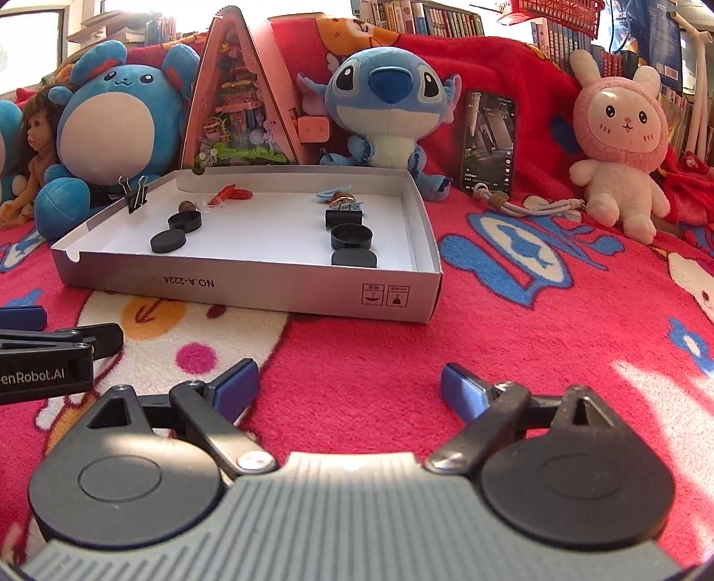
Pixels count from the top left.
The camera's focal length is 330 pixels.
Please report the distance between the lens and the black binder clip seen at (343, 217). (Unit: meters)

approximately 0.293 m

Taking 0.8 m as the threshold, is the spot at pixel (410, 198) beyond it from the camera? (yes/no)

no

Pick the nearer of the spot at pixel (429, 12) and the spot at pixel (77, 301).

the spot at pixel (77, 301)

Pick the farther one: the spot at pixel (477, 51) or the spot at pixel (271, 462).

the spot at pixel (477, 51)

Please report the distance between the lens and the spot at pixel (346, 334). (Unit: meters)

approximately 0.188 m

what is distance of the spot at pixel (107, 269) to the camera
(Unit: meters)

approximately 0.190 m

